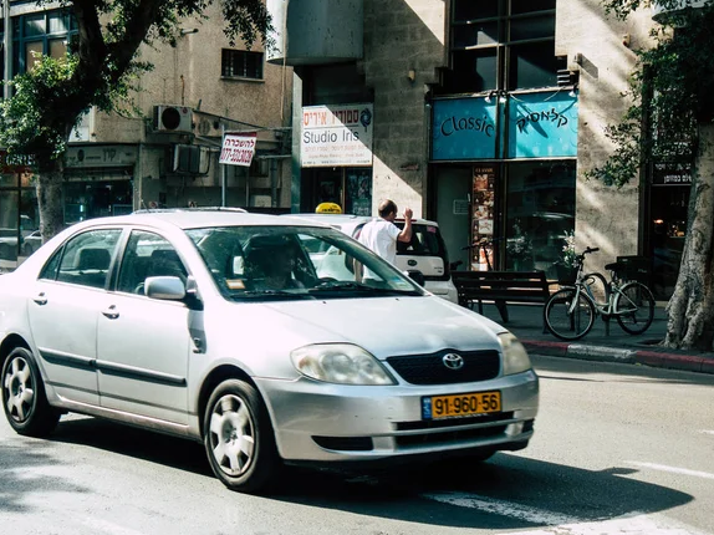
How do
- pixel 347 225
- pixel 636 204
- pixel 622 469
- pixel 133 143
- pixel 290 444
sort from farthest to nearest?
pixel 133 143, pixel 636 204, pixel 347 225, pixel 622 469, pixel 290 444

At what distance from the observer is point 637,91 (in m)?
15.6

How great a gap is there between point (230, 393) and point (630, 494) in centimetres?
228

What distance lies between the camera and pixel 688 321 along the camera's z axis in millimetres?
14318

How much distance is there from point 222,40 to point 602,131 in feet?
53.8

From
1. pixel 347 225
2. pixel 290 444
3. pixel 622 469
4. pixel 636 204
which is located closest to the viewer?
pixel 290 444

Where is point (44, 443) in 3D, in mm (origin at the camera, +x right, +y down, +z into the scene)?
(-2141, 1205, 8024)

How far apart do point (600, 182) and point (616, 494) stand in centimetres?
1495

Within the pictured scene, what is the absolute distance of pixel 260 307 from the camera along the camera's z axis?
6537mm

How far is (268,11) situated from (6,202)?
603 inches

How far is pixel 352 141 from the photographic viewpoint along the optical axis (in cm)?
2553

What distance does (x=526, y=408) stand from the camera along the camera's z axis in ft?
21.3

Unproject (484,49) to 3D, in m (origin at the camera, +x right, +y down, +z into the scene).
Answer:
(2.53, -4.32, 23.26)

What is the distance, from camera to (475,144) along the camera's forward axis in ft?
76.4

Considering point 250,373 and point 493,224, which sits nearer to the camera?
point 250,373

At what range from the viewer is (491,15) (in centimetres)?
2315

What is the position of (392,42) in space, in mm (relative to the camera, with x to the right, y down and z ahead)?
(744, -4711, 24628)

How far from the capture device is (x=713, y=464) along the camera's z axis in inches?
293

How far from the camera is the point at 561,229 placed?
22012mm

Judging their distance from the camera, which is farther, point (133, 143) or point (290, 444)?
point (133, 143)

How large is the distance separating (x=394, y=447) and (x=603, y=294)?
13.7m

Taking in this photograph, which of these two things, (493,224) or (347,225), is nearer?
(347,225)

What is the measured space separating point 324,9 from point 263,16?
1504mm
